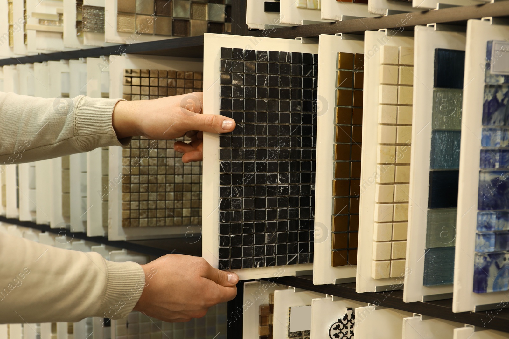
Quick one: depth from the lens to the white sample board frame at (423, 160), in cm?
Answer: 88.0 cm
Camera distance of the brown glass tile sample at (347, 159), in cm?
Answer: 95.6 cm
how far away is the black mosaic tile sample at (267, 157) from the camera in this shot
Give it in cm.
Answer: 96.2 cm
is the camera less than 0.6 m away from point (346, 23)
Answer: nope
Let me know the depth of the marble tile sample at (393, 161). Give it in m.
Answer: 0.923 m
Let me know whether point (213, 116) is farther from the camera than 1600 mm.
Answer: nope
